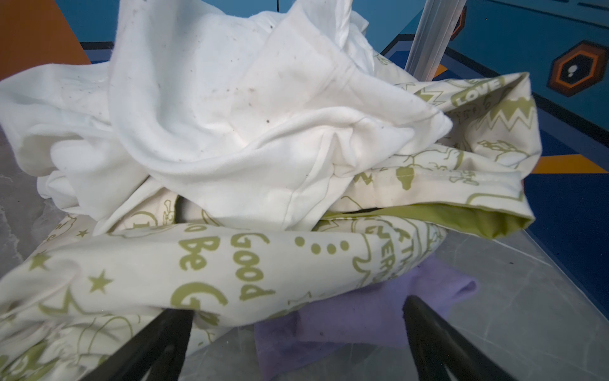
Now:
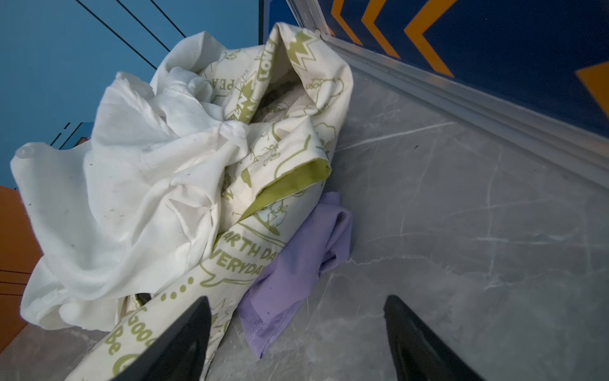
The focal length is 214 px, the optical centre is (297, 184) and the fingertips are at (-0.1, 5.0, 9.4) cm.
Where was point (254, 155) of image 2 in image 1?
[413, 162]
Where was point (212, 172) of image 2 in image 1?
[394, 145]
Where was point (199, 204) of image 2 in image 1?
[354, 164]
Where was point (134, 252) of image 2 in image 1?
[254, 156]
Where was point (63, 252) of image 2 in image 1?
[145, 84]
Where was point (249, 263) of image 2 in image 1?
[391, 270]
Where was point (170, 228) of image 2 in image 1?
[301, 162]
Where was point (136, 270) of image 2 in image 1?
[224, 176]
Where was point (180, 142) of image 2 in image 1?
[397, 91]
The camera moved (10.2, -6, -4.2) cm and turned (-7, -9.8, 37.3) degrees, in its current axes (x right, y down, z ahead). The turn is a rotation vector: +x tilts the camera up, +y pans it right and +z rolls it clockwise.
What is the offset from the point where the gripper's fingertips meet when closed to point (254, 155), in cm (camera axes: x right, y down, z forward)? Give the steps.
Match in image 1: (413, 162)
Lens distortion: small
Corrected for the turn = (413, 162) rotated by (7, 9.8, -37.3) degrees = (416, 44)
Shift in x = 416 - 254 = 162 px
Pixels from centre = 416 - 297 = 119 px
Depth = (focal length * move right - pixels from centre * move ahead) / shift = (214 * 10.2 - 119 * (-4.2)) / 162 = (2182.8 - (-499.8)) / 162 = 2682.6 / 162 = 16.6 cm
Right of the camera = (x - centre x) * depth / focal length = (254 - 297) * 16.6 / 214 = -3.3 cm
Down from the camera = (y - centre y) * depth / focal length = (155 - 184) * 16.6 / 214 = -2.2 cm
Offset = (right, down, depth) - fingertips = (-3.3, -2.2, 16.6) - (-0.1, 5.0, 9.4) = (-3.2, -7.2, 7.2) cm
Is that point where the fingertips would close? no
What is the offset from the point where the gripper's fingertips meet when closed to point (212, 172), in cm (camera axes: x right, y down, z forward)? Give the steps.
Match in image 1: (394, 145)
Lens distortion: small
Corrected for the turn = (394, 145) rotated by (7, 9.8, -37.3) degrees = (385, 43)
Shift in x = 385 - 212 = 173 px
Pixels from centre = 385 - 297 = 88 px
Depth = (focal length * move right - pixels from centre * move ahead) / shift = (214 * 10.2 - 88 * (-4.2)) / 173 = (2182.8 - (-369.6)) / 173 = 2552.4 / 173 = 14.8 cm
Right of the camera = (x - centre x) * depth / focal length = (212 - 297) * 14.8 / 214 = -5.9 cm
Down from the camera = (y - centre y) * depth / focal length = (172 - 184) * 14.8 / 214 = -0.8 cm
Offset = (right, down, depth) - fingertips = (-5.9, -0.8, 14.8) - (-0.1, 5.0, 9.4) = (-5.8, -5.8, 5.4) cm
Is that point where the fingertips would close? no
